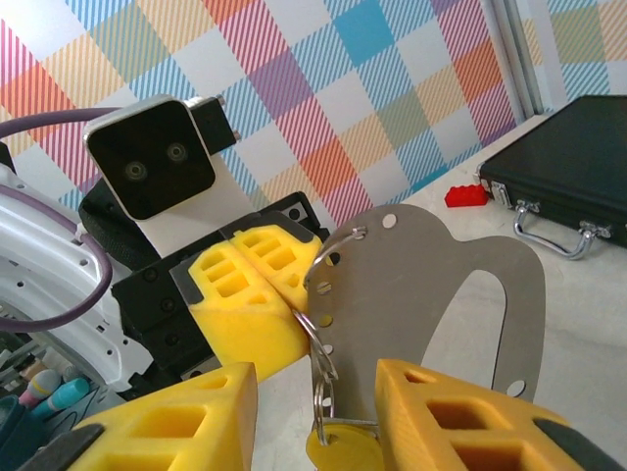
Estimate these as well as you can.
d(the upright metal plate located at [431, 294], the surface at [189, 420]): 71 millimeters
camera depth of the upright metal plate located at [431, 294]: 109 millimeters
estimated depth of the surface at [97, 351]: 402 millimeters
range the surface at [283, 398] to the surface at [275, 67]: 528 millimeters
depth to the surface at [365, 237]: 100 millimeters
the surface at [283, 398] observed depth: 495 millimeters
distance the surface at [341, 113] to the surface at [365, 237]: 659 millimeters
